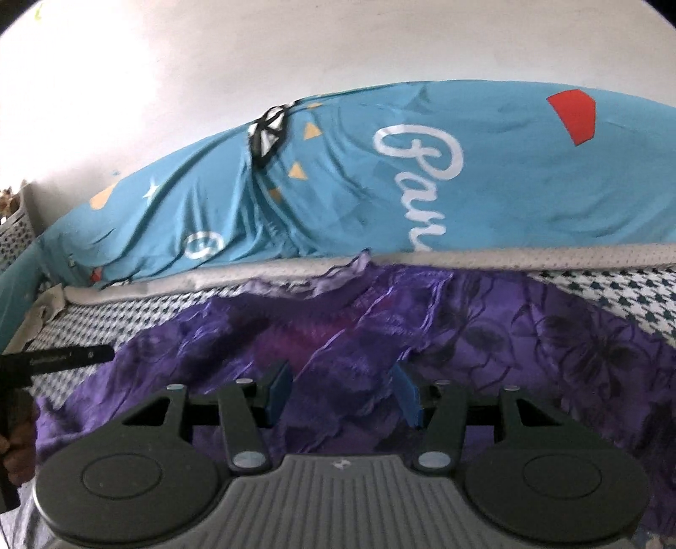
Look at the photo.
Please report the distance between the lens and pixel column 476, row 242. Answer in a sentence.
The estimated depth of pixel column 476, row 242 from the camera is 272mm.
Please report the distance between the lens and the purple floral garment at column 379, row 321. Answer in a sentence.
The estimated depth of the purple floral garment at column 379, row 321 from the camera is 227mm.
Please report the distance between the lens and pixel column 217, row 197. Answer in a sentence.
The estimated depth of pixel column 217, row 197 from the camera is 354mm.
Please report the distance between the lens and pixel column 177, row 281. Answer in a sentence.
The estimated depth of pixel column 177, row 281 from the camera is 414mm.
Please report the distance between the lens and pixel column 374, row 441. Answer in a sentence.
The estimated depth of pixel column 374, row 441 from the camera is 161mm.
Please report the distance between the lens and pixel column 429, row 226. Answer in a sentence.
The estimated depth of pixel column 429, row 226 from the camera is 289mm.
